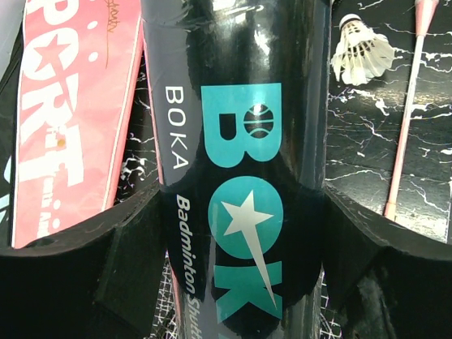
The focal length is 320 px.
<question>Suppose the camera faces due south. Is the shuttlecock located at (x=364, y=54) on the west or east side of the dark BOKA tube?</question>
<answer>West.</answer>
<question>To increase the gap between the shuttlecock and the dark BOKA tube by moving only the shuttlecock, do I sweep it right or left in the image?</question>
<answer>Right.</answer>
